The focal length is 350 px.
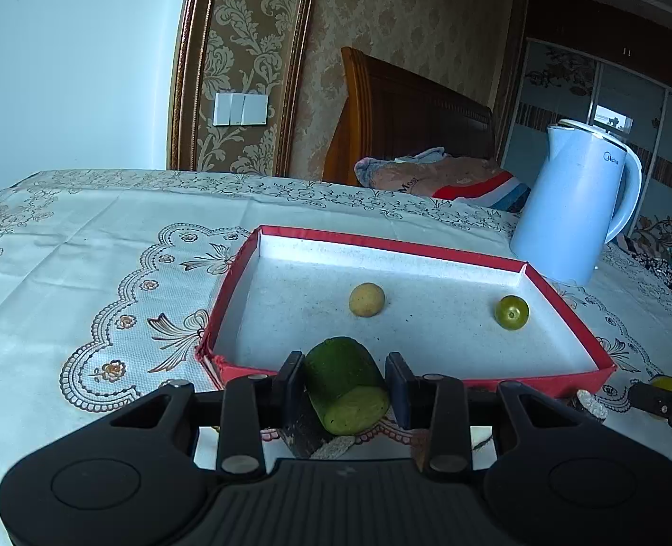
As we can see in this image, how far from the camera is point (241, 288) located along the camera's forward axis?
28.7cm

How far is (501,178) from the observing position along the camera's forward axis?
1.72 metres

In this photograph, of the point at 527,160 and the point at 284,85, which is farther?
the point at 527,160

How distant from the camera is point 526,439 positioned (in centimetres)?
6.1

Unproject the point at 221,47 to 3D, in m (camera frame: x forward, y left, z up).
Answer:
(0.737, 0.294, 0.571)

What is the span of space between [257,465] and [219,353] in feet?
0.53

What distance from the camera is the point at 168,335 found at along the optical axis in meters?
0.24

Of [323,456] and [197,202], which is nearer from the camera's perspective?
[323,456]

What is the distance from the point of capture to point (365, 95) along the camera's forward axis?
1.16 metres

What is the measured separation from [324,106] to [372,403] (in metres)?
1.24

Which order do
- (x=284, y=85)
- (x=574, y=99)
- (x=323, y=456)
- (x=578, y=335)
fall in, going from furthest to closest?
1. (x=574, y=99)
2. (x=284, y=85)
3. (x=578, y=335)
4. (x=323, y=456)

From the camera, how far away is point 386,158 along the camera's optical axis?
4.424 ft

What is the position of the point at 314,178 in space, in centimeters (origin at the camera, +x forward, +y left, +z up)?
(130.4, 8.2, 35.5)

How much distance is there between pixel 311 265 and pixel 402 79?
132.6 centimetres

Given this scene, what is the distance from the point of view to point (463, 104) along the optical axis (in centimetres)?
192.4

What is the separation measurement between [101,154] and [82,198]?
1.226 ft

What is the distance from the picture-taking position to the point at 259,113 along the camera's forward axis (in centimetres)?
92.7
